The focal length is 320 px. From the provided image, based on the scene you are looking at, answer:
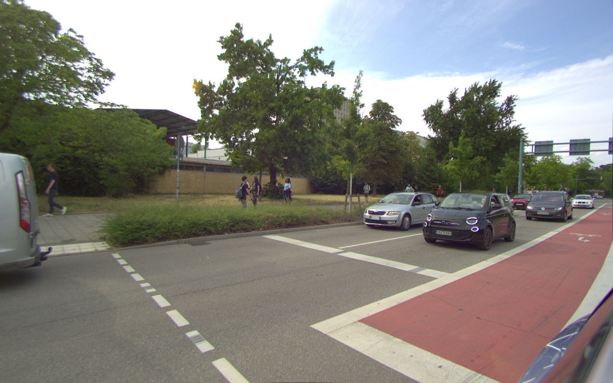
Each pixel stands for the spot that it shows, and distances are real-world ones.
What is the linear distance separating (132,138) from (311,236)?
10.2m

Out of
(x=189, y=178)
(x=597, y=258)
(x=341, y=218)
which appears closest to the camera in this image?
(x=597, y=258)

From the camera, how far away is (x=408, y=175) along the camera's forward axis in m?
47.7

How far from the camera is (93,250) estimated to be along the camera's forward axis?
284 inches

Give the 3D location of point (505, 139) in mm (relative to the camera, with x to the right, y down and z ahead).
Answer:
(30808, -7103, 48115)

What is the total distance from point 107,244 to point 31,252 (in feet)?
10.6

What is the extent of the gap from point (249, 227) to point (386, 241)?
431cm

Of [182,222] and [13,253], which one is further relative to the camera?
[182,222]

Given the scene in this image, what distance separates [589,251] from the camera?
7.98 m

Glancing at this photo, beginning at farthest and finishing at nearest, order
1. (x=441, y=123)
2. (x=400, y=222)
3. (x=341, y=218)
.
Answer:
(x=441, y=123) > (x=341, y=218) > (x=400, y=222)

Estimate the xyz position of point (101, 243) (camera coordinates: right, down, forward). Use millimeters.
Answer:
(-4982, 1333, 7845)

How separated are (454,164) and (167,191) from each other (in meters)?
23.7

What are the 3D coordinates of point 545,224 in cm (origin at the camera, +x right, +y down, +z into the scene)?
(1124, 165, 1466)

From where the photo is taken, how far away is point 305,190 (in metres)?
42.2

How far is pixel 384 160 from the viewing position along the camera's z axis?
115 ft

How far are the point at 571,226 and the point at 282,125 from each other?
1503cm

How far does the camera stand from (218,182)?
31746 millimetres

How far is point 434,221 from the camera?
28.9ft

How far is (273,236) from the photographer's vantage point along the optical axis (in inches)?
378

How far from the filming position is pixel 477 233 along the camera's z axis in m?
8.07

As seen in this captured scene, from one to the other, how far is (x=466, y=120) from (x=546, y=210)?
39.8 metres

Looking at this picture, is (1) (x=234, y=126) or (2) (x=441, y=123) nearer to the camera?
(1) (x=234, y=126)
